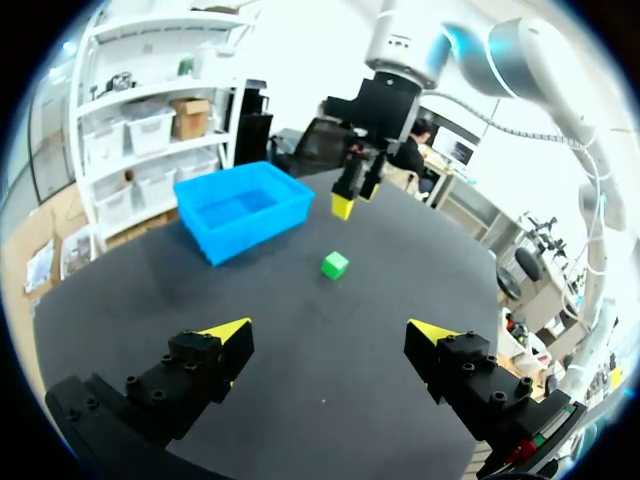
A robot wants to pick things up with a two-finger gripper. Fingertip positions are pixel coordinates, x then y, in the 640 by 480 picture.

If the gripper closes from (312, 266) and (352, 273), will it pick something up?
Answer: Yes

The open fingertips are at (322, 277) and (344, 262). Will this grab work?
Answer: Yes

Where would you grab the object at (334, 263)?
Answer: [[321, 259], [345, 278]]

